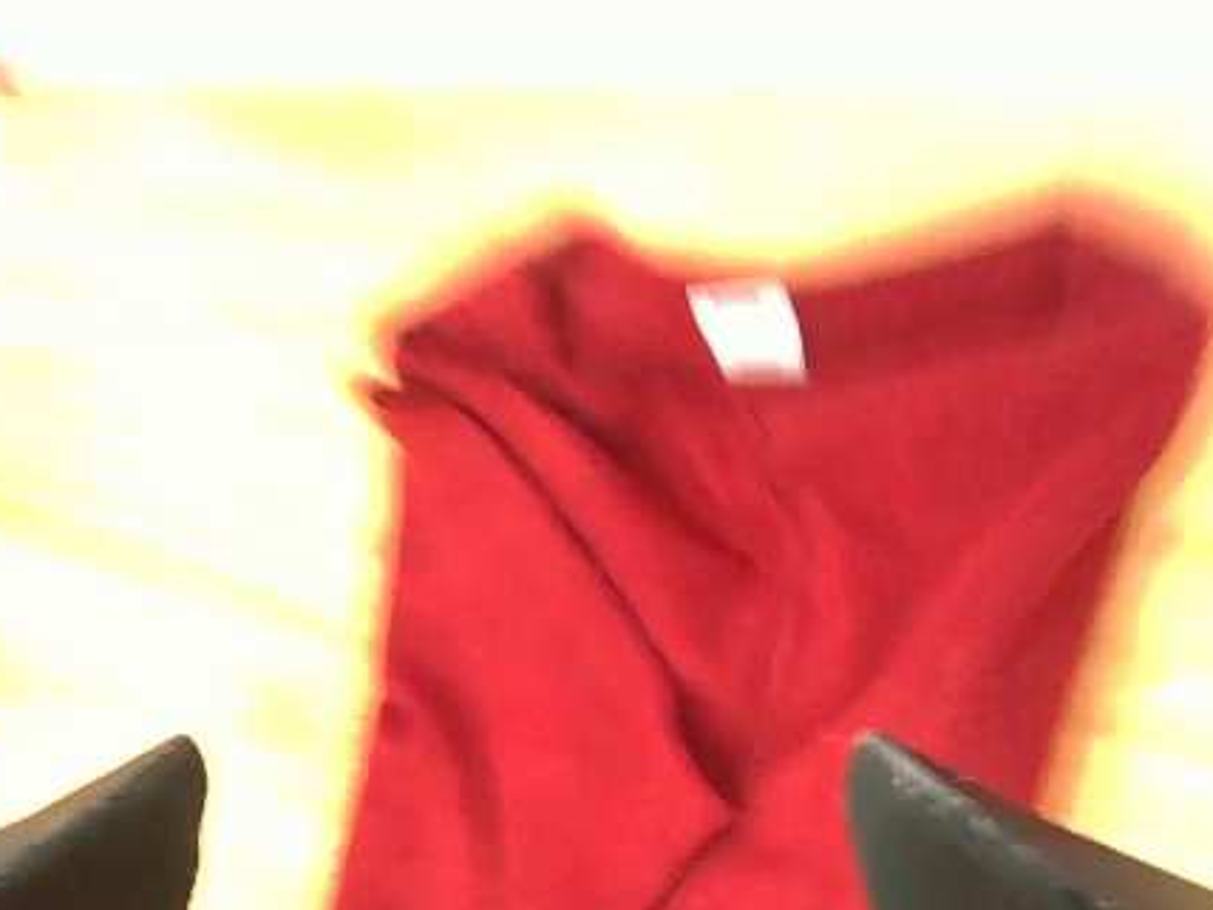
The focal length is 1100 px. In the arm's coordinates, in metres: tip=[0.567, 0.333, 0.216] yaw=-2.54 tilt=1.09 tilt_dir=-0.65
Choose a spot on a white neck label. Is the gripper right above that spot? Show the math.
White neck label: at (749, 321)
Spot straight below the gripper: (872, 764)
Gap right in the picture ≈ -0.028 m
Gap up in the picture ≈ 0.129 m
Picture right, in the arm's axes = (cos(yaw), sin(yaw)) = (cos(-2.54), sin(-2.54)) = (-0.824, -0.566)
Picture up, in the arm's axes = (-sin(yaw), cos(yaw)) = (0.566, -0.824)
Move = gap right × picture right + gap up × picture up = -0.028 × (-0.824, -0.566) + 0.129 × (0.566, -0.824) = (0.096, -0.090) m
New position = tip + move = (0.567, 0.333) + (0.096, -0.090) = (0.663, 0.243) m
Distance to move = √(0.096² + (-0.090)²) = 0.132 m
Lined up (within 0.02 m)? 0.132 ≥ 0.02, so no
